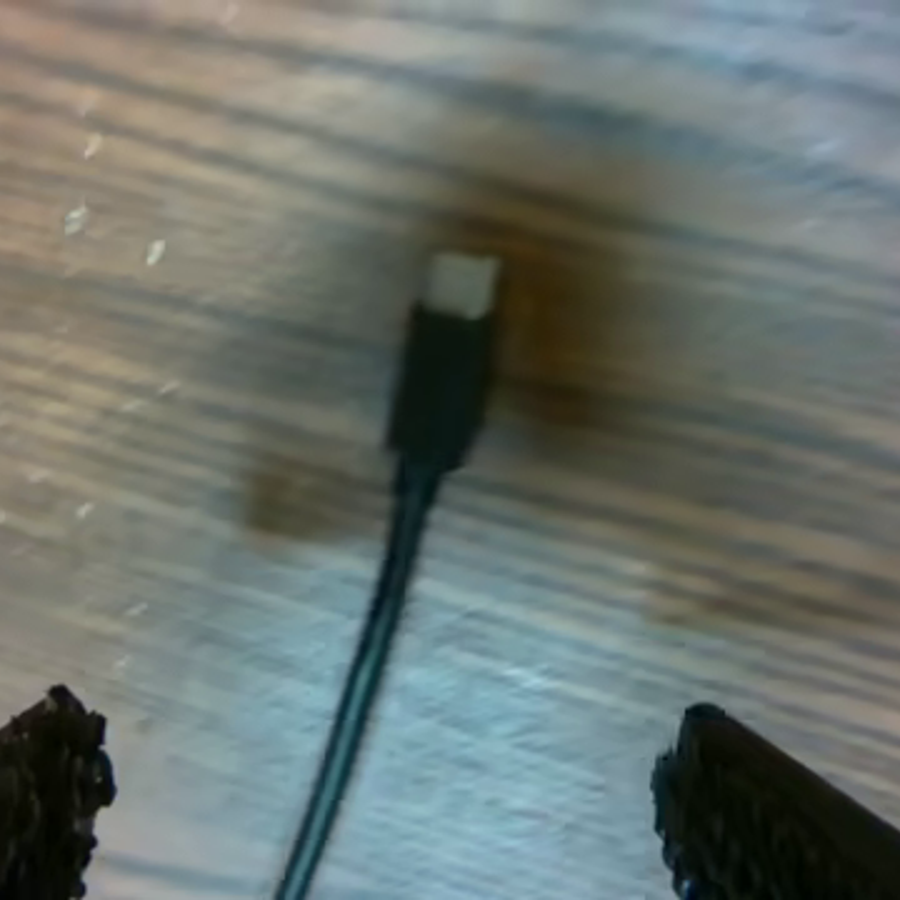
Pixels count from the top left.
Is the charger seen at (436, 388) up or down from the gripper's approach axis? Up
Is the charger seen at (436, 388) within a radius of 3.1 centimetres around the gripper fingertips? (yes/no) No
